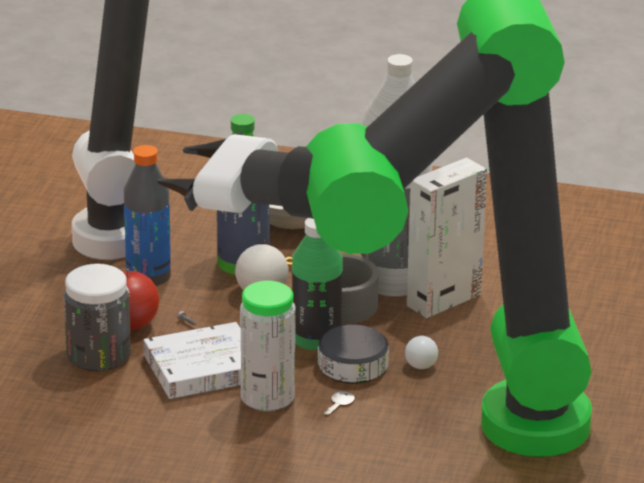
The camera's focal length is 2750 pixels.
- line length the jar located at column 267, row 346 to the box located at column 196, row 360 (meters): 0.14
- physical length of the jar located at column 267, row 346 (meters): 0.16
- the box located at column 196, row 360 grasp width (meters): 0.11
